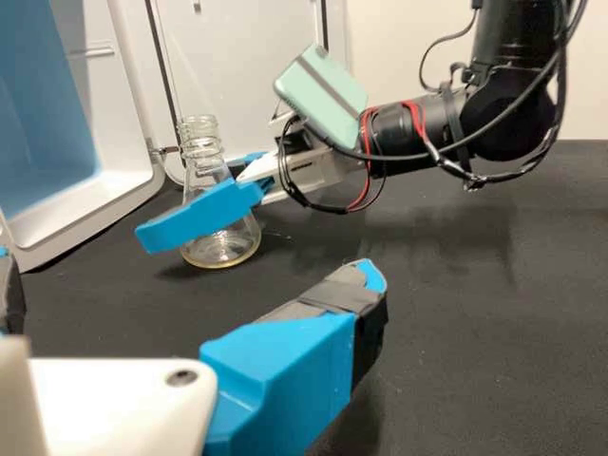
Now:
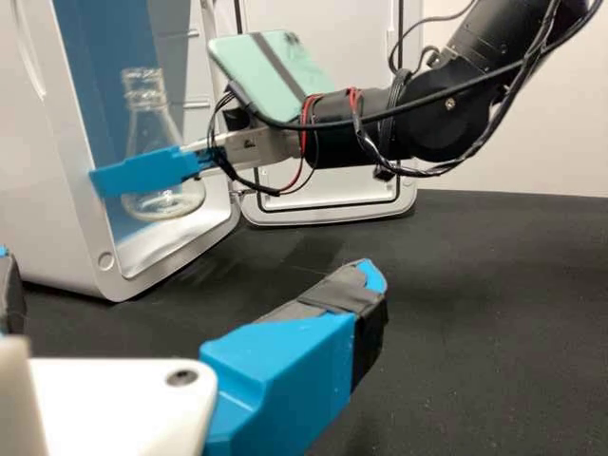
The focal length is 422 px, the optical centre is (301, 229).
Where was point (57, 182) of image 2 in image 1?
out of view
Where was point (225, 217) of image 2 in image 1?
[146, 178]
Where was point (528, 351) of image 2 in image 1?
[443, 290]
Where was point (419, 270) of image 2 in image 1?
[346, 220]
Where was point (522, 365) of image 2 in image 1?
[435, 305]
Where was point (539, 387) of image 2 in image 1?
[449, 325]
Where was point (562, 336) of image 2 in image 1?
[478, 274]
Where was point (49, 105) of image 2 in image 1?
out of view
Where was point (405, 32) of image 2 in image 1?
out of view
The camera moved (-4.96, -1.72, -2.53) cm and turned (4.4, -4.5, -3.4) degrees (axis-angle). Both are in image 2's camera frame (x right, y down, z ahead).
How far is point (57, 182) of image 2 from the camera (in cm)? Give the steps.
Match in image 1: out of view, so can't triangulate
Estimated depth ≈ 38.6 cm
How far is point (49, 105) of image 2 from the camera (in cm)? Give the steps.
Match in image 1: out of view, so can't triangulate
Estimated depth ≈ 35.7 cm
